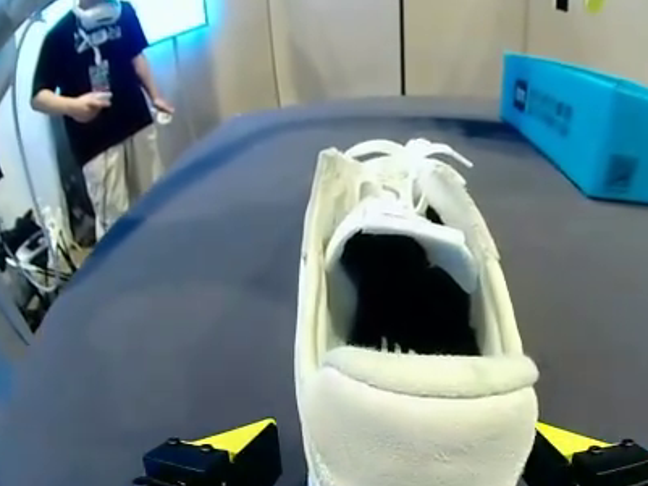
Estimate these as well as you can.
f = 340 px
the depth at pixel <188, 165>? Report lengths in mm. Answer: 584
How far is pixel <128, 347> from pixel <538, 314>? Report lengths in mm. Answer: 310
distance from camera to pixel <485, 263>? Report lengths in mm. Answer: 109
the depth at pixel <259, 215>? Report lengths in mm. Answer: 361
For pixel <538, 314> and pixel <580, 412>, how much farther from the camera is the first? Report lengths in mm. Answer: 63
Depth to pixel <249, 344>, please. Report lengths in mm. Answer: 216
